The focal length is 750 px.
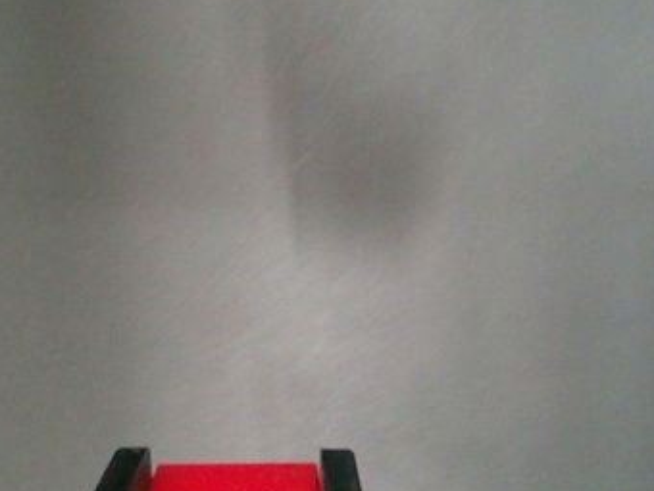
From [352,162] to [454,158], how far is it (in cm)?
3.1

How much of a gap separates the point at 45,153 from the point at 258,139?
73 mm

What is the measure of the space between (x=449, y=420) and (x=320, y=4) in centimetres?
14.2

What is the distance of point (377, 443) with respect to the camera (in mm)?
262

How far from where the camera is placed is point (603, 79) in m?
0.22

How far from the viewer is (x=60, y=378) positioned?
10.49 inches

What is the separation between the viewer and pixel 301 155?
0.775 ft

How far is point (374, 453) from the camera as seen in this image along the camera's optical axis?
262mm

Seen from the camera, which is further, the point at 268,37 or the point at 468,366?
the point at 468,366

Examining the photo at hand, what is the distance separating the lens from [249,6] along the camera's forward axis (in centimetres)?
22.5

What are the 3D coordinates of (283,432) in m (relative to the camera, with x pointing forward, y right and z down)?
(0.264, -0.016, 0.066)

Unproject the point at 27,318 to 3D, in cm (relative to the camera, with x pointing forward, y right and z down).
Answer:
(26.1, -10.8, 2.6)

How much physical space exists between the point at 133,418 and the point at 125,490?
135 millimetres

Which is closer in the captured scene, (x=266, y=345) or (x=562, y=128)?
(x=562, y=128)

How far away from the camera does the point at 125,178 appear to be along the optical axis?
243 mm

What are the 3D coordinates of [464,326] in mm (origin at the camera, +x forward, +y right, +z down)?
(247, 44, 26)

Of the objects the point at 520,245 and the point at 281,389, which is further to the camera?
the point at 281,389

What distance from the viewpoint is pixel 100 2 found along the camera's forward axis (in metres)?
0.23

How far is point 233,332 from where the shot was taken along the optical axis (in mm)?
255

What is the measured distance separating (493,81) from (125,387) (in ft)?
0.53

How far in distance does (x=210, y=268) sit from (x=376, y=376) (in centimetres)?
6.7
